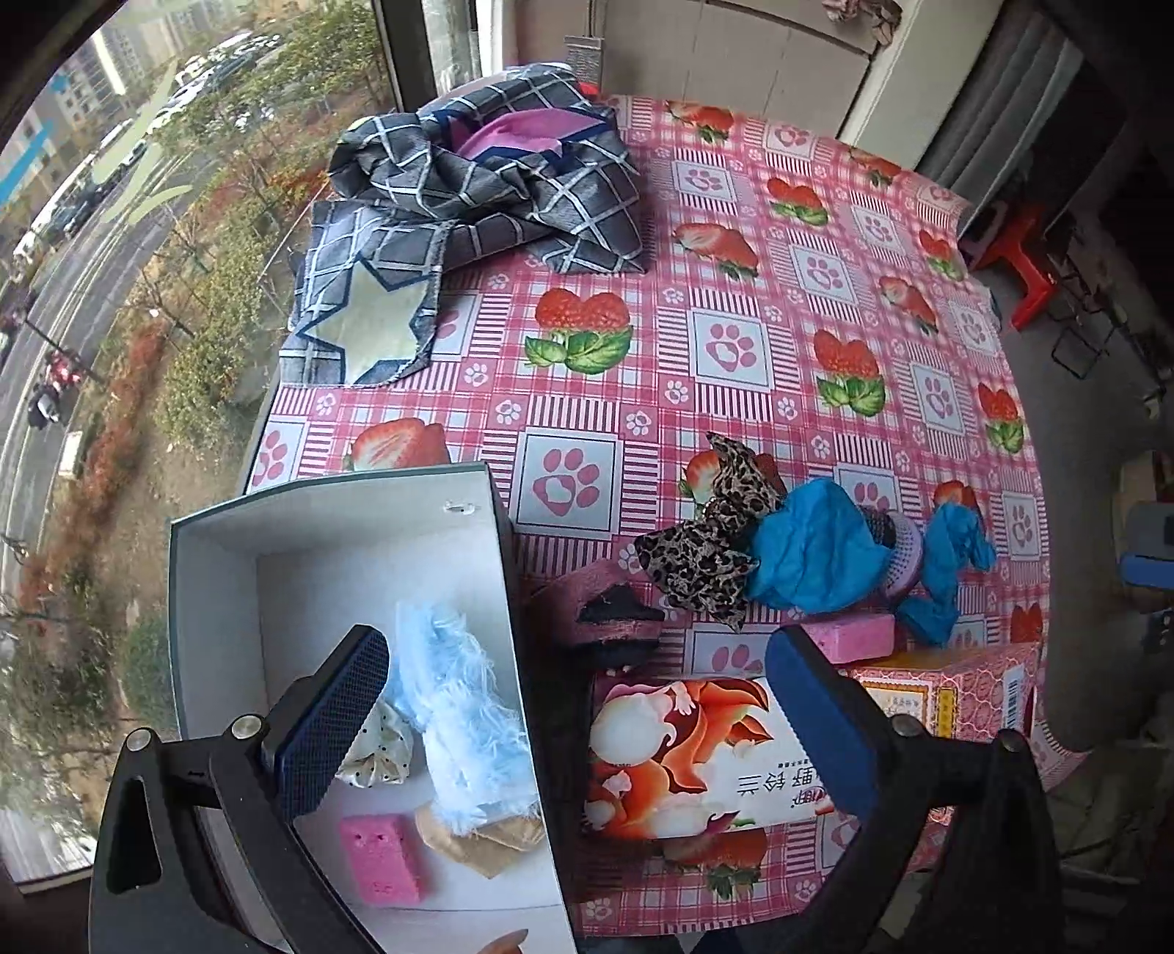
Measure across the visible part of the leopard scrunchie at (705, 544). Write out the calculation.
Physical span ≈ 10.7 cm
Opposite edges: (679, 608), (741, 441)
Span in the image = sqrt((741 - 679)^2 + (608 - 441)^2) = 178 px
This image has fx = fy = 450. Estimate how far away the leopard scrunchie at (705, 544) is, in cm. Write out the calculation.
Distance = focal length * physical span / span in the image = 450 * 10.7 / 178 = 27.1 cm
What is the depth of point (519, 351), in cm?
32.9
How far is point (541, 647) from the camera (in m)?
0.239
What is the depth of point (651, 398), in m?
0.324
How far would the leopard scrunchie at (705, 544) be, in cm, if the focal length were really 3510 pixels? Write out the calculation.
Distance = focal length * physical span / span in the image = 3510 * 10.7 / 178 = 211.0 cm
